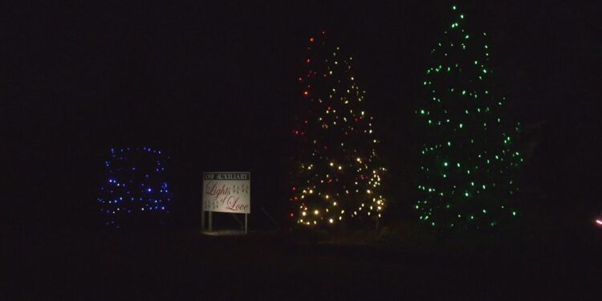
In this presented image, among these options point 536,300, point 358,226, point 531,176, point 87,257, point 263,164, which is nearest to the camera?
point 536,300

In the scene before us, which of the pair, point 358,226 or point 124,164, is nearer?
point 358,226

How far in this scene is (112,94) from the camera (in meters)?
33.0

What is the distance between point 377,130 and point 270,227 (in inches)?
240

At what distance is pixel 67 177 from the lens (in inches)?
1202

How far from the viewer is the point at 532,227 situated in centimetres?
1562

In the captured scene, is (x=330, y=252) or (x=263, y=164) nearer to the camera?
(x=330, y=252)

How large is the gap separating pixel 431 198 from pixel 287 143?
27.8 feet

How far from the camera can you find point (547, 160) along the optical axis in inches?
837

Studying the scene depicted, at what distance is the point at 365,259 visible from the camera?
44.7ft

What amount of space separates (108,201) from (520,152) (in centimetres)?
1432

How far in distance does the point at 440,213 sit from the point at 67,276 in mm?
8381

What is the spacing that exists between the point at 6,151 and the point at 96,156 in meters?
8.36

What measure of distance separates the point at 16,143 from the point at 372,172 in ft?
89.9

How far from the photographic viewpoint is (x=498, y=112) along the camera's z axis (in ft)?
47.9

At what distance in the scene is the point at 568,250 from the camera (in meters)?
12.5

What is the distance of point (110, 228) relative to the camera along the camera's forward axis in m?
22.6

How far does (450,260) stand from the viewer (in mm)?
12242

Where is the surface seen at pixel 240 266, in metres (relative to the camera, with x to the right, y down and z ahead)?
(-1.25, 2.38, 12.57)

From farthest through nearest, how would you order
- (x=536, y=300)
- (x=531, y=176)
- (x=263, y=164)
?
(x=263, y=164) → (x=531, y=176) → (x=536, y=300)

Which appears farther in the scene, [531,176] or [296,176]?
[531,176]

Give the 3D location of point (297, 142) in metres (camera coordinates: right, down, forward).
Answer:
(-0.10, -0.23, 17.23)

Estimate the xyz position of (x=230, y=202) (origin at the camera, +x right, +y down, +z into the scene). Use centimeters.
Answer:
(-225, 167, 1959)
